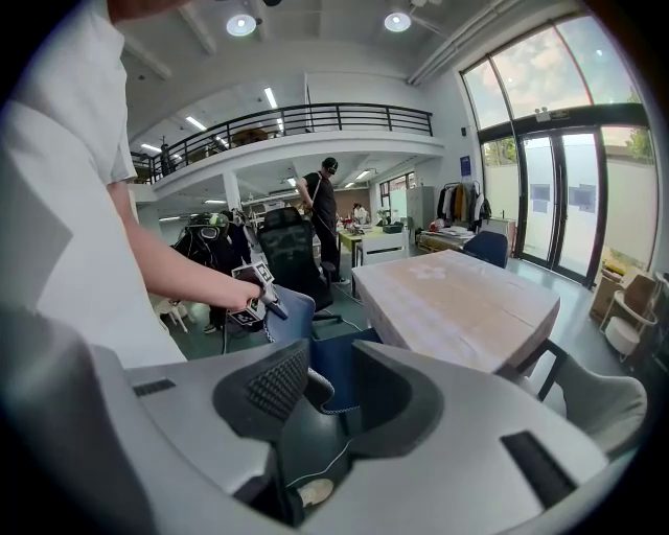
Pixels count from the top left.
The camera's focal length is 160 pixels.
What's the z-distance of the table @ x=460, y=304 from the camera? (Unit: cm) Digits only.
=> 42
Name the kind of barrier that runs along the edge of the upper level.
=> a black railing
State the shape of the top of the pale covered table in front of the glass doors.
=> The tabletop is four-sided and roughly rectangular.
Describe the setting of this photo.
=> It is a bright, open indoor workspace with high ceilings and an upper balcony.
